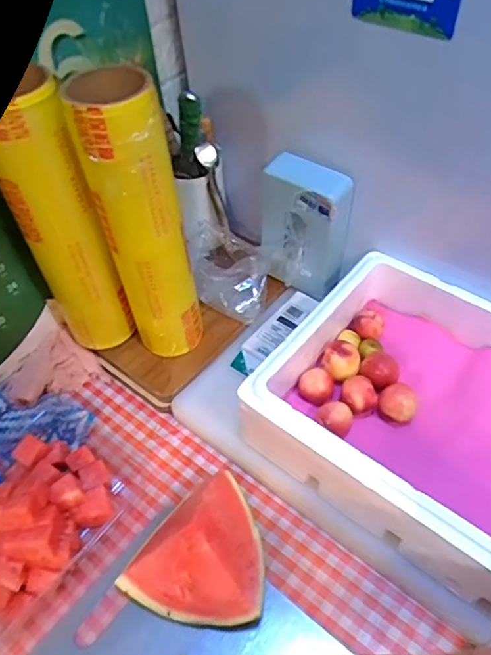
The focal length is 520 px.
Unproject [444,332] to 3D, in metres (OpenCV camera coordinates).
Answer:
(0.262, 0.007, 0.688)

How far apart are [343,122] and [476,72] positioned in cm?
18.9

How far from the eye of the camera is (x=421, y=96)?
22.71 inches

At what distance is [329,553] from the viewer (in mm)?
588

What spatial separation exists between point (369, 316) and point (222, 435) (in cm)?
25.0

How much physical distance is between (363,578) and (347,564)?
2.2 cm

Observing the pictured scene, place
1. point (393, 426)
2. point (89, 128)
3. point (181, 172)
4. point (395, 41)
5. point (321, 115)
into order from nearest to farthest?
1. point (89, 128)
2. point (395, 41)
3. point (393, 426)
4. point (321, 115)
5. point (181, 172)

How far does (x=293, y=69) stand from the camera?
0.658 metres

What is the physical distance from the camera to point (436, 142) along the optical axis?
0.621m

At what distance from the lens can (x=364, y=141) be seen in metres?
0.674

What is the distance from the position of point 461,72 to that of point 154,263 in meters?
0.381

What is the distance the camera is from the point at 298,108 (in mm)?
692

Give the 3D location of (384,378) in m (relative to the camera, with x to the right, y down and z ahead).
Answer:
(0.168, 0.062, 0.633)

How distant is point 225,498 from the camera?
57.2 cm

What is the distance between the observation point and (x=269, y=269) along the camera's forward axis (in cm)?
80.9

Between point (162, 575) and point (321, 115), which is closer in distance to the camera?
point (162, 575)

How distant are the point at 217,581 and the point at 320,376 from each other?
25.6 centimetres

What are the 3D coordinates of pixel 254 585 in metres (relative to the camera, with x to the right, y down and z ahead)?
(0.009, 0.262, 0.534)

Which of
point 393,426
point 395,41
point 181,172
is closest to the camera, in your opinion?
point 395,41

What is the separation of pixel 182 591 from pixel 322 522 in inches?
6.86

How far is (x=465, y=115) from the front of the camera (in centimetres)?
56.7

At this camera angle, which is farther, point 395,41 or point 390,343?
point 390,343

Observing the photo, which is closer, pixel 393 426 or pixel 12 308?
pixel 393 426
